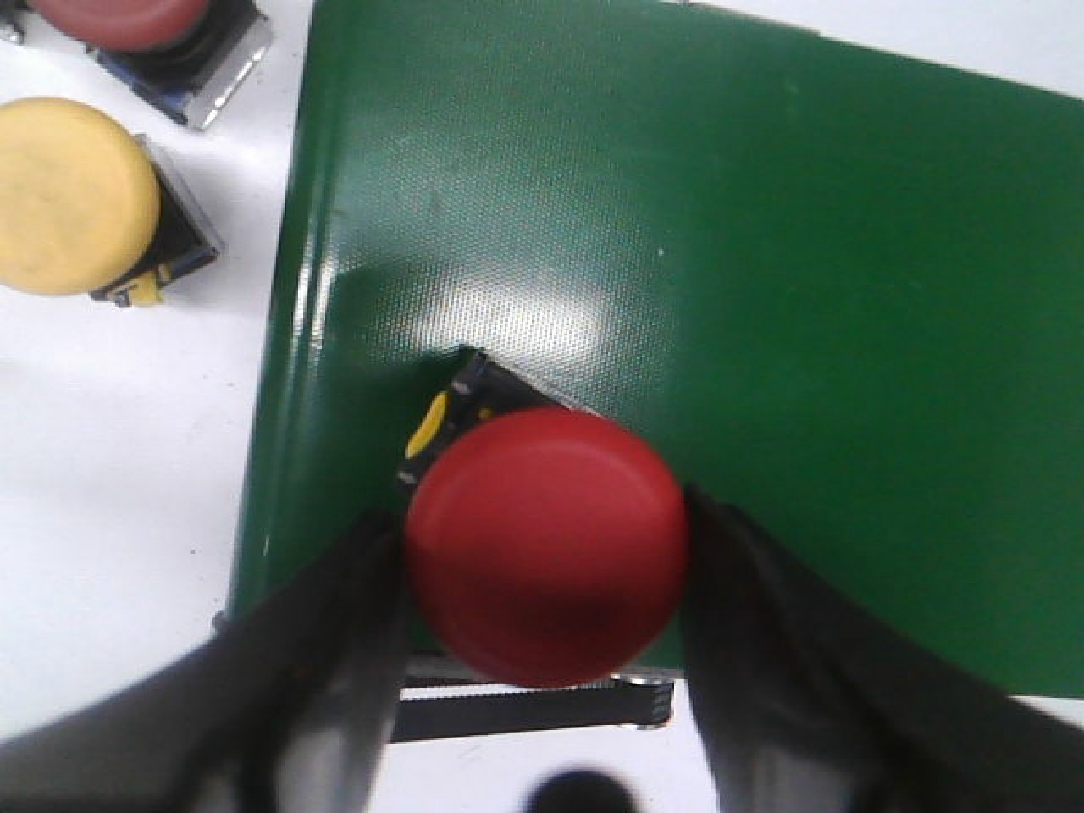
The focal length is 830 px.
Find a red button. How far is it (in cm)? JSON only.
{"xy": [166, 26], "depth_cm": 16.4}
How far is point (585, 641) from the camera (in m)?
0.116
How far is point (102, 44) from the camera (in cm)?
16.4
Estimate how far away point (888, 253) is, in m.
0.199
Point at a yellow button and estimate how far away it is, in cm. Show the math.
Position in the image: (80, 207)
Endpoints: (80, 104), (80, 292)
Span in the image = 292 − 104 = 188 px
Actual span ≈ 3.6 cm
Distance from the camera = focal length × actual span ÷ span in the image = 830 × 3.6 ÷ 188 = 15.9 cm
